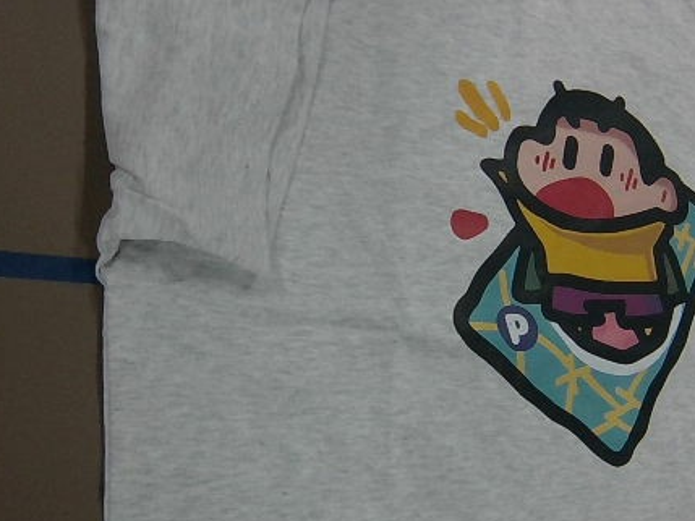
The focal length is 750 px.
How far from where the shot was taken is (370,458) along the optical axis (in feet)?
1.113

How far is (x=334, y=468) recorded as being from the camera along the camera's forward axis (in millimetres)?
331

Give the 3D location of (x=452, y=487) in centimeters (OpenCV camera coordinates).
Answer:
(5.0, 10.9, 35.6)

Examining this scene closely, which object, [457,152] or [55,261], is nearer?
[55,261]

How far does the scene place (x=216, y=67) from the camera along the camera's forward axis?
0.344 meters

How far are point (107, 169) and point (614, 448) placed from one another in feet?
0.967

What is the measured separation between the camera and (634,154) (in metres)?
0.451

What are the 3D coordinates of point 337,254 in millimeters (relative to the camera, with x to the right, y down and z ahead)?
(-4, -3, 352)

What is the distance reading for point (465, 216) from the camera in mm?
388

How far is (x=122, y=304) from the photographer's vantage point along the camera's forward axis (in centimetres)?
30.4

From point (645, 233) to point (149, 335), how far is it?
294mm

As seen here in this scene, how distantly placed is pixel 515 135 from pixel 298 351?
0.176 metres

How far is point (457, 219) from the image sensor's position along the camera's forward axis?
385 millimetres

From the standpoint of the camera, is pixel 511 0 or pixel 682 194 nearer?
pixel 511 0

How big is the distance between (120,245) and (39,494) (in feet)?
0.329

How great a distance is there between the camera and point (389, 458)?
0.344 m

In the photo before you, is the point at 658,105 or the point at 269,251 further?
the point at 658,105

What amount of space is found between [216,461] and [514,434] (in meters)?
0.154

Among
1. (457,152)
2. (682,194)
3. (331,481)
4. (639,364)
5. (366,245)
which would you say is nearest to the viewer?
(331,481)

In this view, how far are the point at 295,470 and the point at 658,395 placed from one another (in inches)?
8.83

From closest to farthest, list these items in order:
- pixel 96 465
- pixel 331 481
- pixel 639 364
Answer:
pixel 96 465
pixel 331 481
pixel 639 364

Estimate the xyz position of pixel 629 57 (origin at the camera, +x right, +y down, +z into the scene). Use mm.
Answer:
(174, -126, 466)

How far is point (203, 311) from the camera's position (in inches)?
12.59
